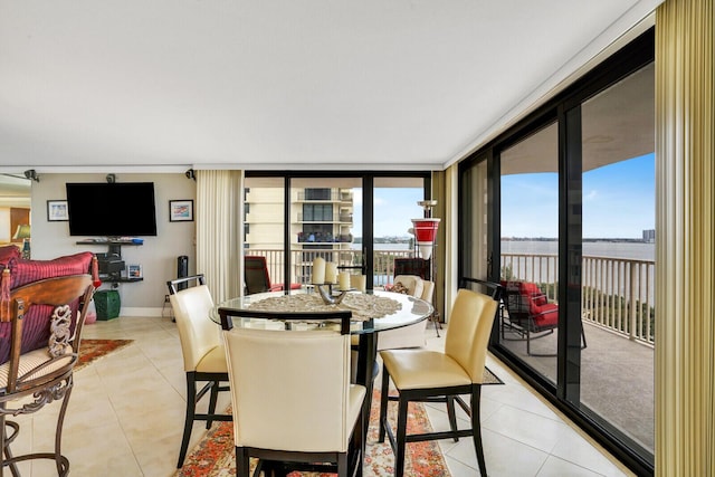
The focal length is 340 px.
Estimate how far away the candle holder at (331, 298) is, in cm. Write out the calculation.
Opposite edges: (314, 285), (346, 294)
Real size ≈ 21.8 cm
Size in the image = √((346 − 314)² + (294 − 285)²) = 33 px
Depth = focal length × real size / size in the image = 340 × 21.8 / 33 = 224.6 cm
